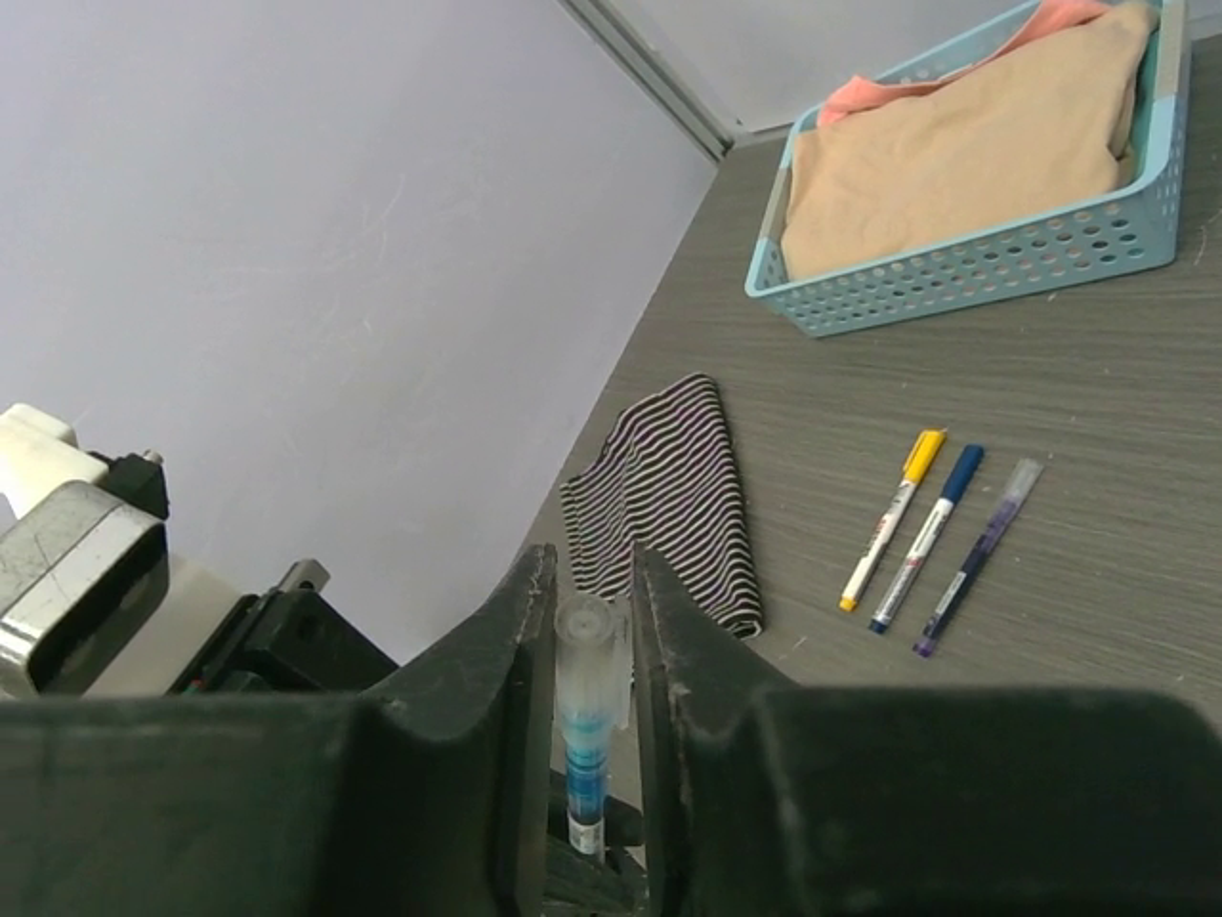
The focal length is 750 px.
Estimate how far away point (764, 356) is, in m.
0.70
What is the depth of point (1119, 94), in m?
0.45
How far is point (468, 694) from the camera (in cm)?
7.6
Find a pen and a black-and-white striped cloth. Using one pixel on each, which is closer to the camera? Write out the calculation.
Pen: pixel (930, 440), depth ≈ 52.1 cm
Black-and-white striped cloth: pixel (663, 488), depth ≈ 70.2 cm
Compare the depths: 52.1 < 70.2
Closer to the camera: pen
